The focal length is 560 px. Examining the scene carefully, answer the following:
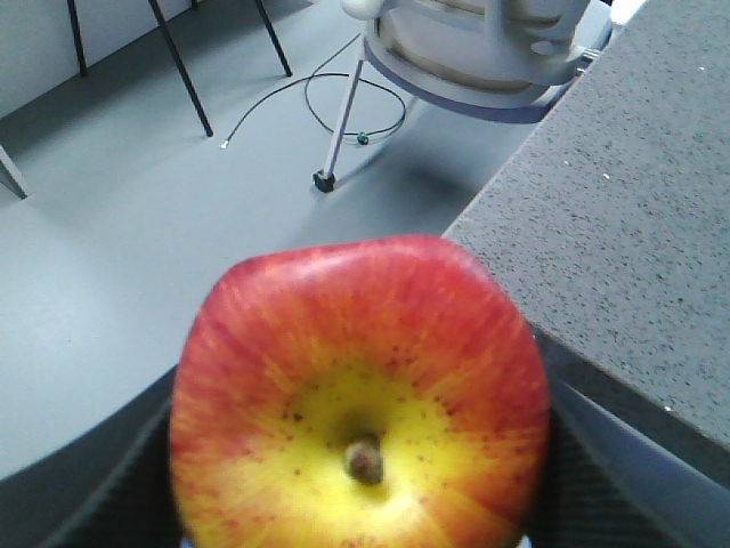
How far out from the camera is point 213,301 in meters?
0.092

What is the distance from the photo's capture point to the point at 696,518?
71 mm

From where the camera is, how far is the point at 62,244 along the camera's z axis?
4.598 ft

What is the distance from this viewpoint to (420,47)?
3.459 ft

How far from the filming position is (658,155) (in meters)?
0.447

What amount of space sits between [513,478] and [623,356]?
310mm

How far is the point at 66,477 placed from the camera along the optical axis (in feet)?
0.238

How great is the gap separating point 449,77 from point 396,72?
0.111 meters

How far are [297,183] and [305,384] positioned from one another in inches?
57.91

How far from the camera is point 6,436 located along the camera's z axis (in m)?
1.135

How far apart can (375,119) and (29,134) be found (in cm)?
99.3

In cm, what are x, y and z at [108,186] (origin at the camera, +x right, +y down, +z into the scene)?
(-67.8, -17.9, 150.9)

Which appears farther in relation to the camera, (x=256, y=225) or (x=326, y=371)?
(x=256, y=225)

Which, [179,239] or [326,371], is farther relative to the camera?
[179,239]

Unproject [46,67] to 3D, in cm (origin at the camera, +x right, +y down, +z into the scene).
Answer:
(-93.8, -55.0, 167.9)

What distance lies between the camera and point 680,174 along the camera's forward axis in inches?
17.19

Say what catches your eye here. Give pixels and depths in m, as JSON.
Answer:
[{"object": "apple", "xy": [363, 401], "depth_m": 0.088}]

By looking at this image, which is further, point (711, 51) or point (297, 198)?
point (297, 198)
